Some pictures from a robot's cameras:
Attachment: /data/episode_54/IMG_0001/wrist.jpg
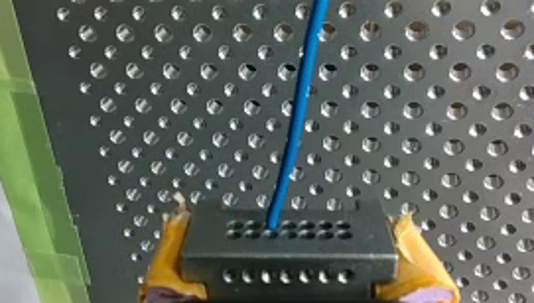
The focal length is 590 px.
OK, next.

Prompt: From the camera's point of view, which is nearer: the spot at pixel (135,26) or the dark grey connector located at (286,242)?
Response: The dark grey connector located at (286,242)

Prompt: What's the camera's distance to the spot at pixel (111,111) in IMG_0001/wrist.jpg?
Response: About 32.3 cm

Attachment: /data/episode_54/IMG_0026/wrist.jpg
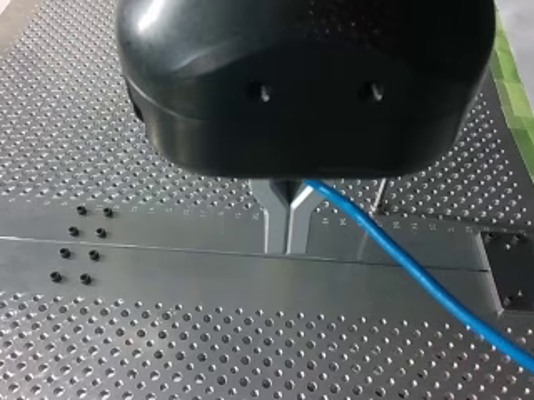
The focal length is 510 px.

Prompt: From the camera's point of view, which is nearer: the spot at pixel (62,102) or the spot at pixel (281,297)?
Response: The spot at pixel (281,297)

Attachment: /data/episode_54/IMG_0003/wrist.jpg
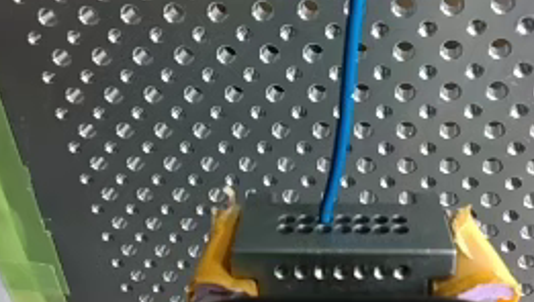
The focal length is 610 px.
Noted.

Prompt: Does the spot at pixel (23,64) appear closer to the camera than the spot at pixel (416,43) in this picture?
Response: No

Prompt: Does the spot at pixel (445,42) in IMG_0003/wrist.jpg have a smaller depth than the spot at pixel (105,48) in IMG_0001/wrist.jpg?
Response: Yes

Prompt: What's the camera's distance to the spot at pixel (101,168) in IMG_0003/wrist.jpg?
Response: About 33.6 cm

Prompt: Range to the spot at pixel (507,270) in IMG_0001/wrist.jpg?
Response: About 32.4 cm

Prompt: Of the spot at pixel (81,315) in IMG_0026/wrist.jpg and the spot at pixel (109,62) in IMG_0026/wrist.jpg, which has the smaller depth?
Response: The spot at pixel (81,315) in IMG_0026/wrist.jpg

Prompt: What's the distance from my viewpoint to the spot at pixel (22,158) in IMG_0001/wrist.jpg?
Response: About 35.6 cm

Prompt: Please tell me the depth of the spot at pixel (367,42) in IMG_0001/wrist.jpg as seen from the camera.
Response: About 27.0 cm

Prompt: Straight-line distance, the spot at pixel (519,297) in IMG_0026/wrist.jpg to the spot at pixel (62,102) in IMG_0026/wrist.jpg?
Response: About 61.2 cm

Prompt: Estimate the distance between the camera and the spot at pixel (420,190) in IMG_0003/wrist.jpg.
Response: About 30.0 cm

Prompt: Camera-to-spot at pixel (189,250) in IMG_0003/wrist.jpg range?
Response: About 35.7 cm

